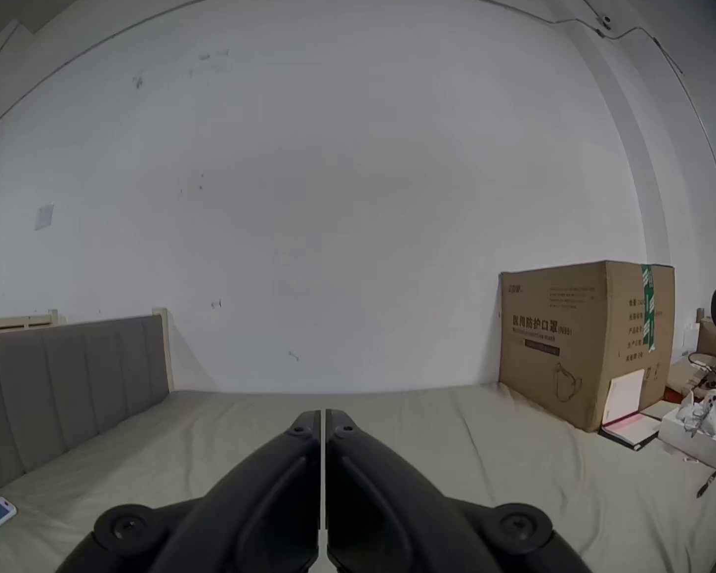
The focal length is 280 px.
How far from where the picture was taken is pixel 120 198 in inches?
41.82

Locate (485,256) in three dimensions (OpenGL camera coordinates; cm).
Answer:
(57.6, 13.8, -119.1)

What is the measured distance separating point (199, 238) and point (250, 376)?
0.647m

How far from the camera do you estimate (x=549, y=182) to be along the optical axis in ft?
4.044

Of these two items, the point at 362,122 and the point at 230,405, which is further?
the point at 362,122

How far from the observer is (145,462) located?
1.519ft

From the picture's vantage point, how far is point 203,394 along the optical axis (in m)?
1.027

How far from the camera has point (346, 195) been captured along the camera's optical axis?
1.150 metres

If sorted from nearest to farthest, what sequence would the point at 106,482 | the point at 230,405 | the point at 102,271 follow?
the point at 106,482
the point at 230,405
the point at 102,271

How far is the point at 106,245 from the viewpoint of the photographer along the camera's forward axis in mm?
1047

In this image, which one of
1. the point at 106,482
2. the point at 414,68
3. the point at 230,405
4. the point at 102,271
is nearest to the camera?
the point at 106,482

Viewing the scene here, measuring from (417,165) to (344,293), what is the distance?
658mm

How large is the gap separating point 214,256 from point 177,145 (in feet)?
2.134

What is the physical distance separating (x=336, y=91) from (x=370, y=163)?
0.442 meters

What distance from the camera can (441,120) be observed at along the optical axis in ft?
3.924

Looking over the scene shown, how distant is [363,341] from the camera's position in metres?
1.136

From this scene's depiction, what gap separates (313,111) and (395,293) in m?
0.922

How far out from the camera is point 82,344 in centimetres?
53.6

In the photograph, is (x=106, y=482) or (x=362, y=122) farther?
(x=362, y=122)

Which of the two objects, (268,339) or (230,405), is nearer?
(230,405)

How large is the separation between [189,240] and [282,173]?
0.519 m

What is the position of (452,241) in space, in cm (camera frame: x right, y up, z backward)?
(41.3, 19.6, -117.9)

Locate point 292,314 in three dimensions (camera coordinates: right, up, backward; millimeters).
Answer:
(-266, -116, -1117)
